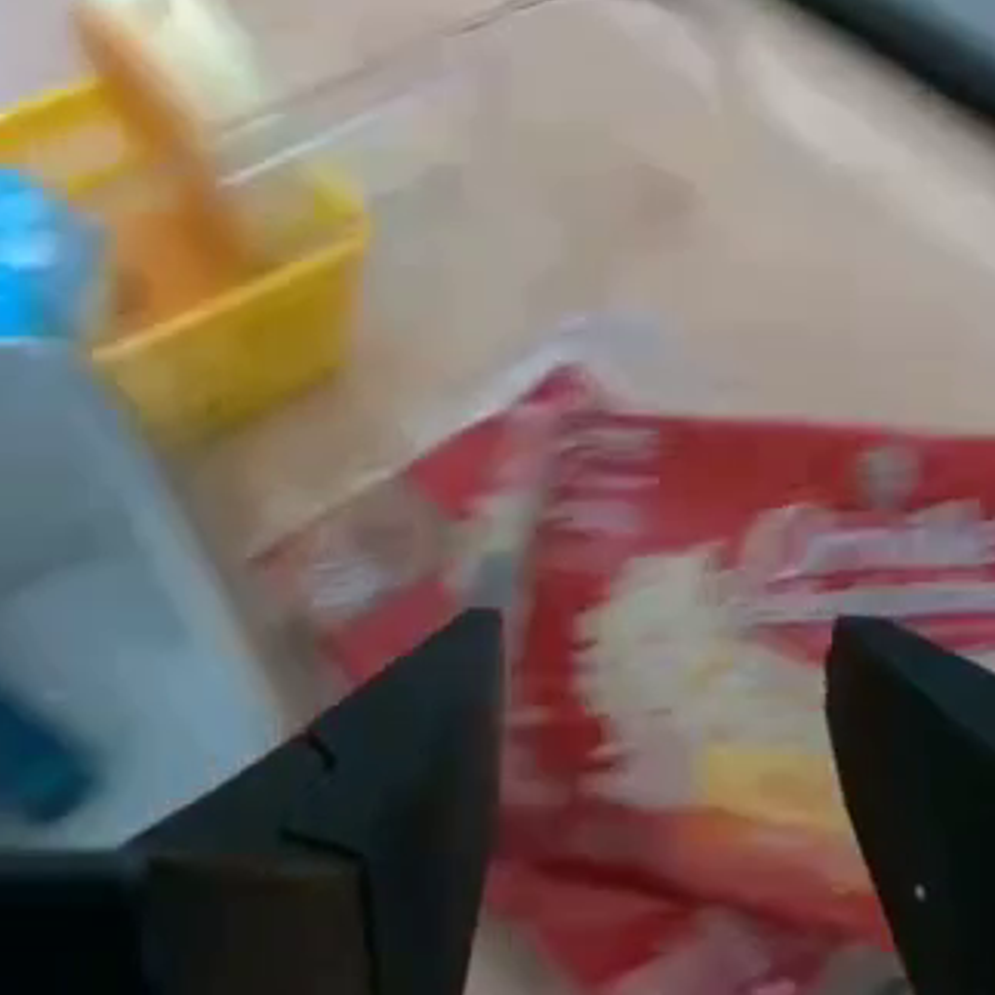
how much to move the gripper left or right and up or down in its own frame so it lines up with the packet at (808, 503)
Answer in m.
Right 0.041m, down 0.025m.
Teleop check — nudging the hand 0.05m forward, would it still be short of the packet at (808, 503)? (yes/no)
Yes.
